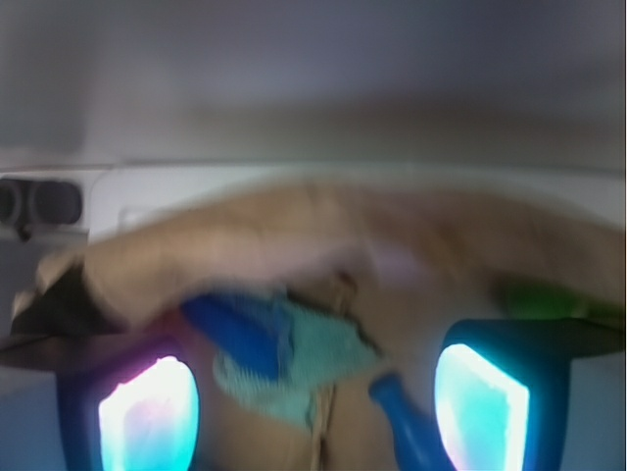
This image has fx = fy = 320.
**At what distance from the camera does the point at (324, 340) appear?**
The point at (324, 340) sits about 164 millimeters away.

